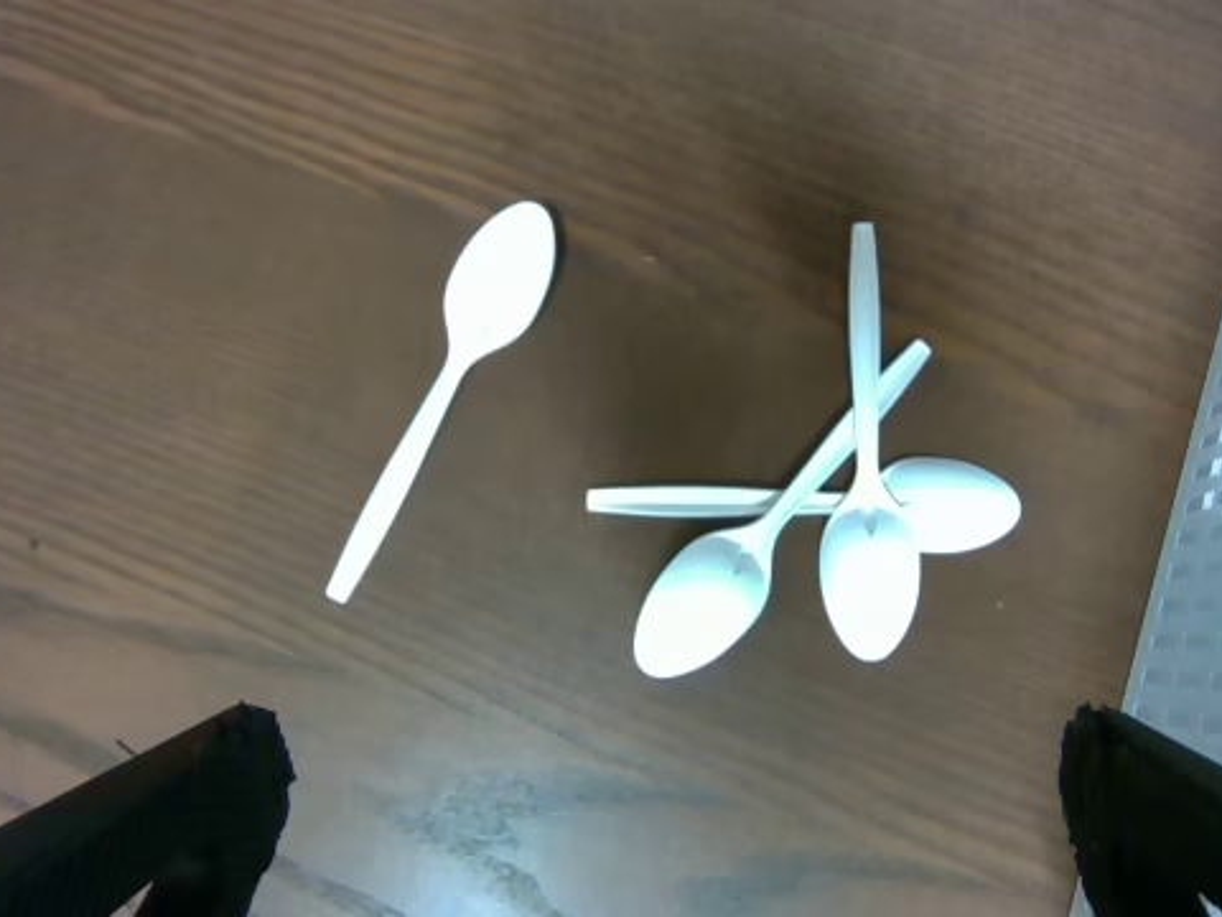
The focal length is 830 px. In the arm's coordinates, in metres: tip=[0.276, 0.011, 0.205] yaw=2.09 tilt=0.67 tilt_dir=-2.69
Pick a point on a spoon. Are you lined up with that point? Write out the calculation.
Spoon: at (497, 284)
Where the gripper would land if lowered straight down: (630, 673)
Error right in the picture ≈ -0.055 m
Error up in the picture ≈ 0.148 m
Picture right, in the arm's axes = (cos(yaw), sin(yaw)) = (cos(2.09), sin(2.09)) = (-0.496, 0.868)
Picture up, in the arm's axes = (-sin(yaw), cos(yaw)) = (-0.868, -0.496)
Move = error right × picture right + error up × picture up = -0.055 × (-0.496, 0.868) + 0.148 × (-0.868, -0.496) = (-0.101, -0.121) m
New position = tip + move = (0.276, 0.011) + (-0.101, -0.121) = (0.175, -0.110) m
Distance to move = √((-0.101)² + (-0.121)²) = 0.158 m
Lined up (within 0.02 m)? 0.158 ≥ 0.02, so no
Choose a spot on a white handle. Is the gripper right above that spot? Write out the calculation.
White handle: at (385, 500)
Where the gripper would land if lowered straight down: (630, 673)
Error right in the picture ≈ -0.095 m
Error up in the picture ≈ 0.064 m
Picture right, in the arm's axes = (cos(yaw), sin(yaw)) = (cos(2.09), sin(2.09)) = (-0.496, 0.868)
Picture up, in the arm's axes = (-sin(yaw), cos(yaw)) = (-0.868, -0.496)
Move = error right × picture right + error up × picture up = -0.095 × (-0.496, 0.868) + 0.064 × (-0.868, -0.496) = (-0.008, -0.114) m
New position = tip + move = (0.276, 0.011) + (-0.008, -0.114) = (0.268, -0.103) m
Distance to move = √((-0.008)² + (-0.114)²) = 0.114 m
Lined up (within 0.02 m)? 0.114 ≥ 0.02, so no
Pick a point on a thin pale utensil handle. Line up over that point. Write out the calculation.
Thin pale utensil handle: at (905, 368)
Where the gripper would land if lowered straight down: (630, 673)
Error right in the picture ≈ 0.107 m
Error up in the picture ≈ 0.119 m
Picture right, in the arm's axes = (cos(yaw), sin(yaw)) = (cos(2.09), sin(2.09)) = (-0.496, 0.868)
Picture up, in the arm's axes = (-sin(yaw), cos(yaw)) = (-0.868, -0.496)
Move = error right × picture right + error up × picture up = 0.107 × (-0.496, 0.868) + 0.119 × (-0.868, -0.496) = (-0.156, 0.034) m
New position = tip + move = (0.276, 0.011) + (-0.156, 0.034) = (0.120, 0.045) m
Distance to move = √((-0.156)² + 0.034²) = 0.160 m
Lined up before moving (within 0.02 m)? 0.160 ≥ 0.02, so no
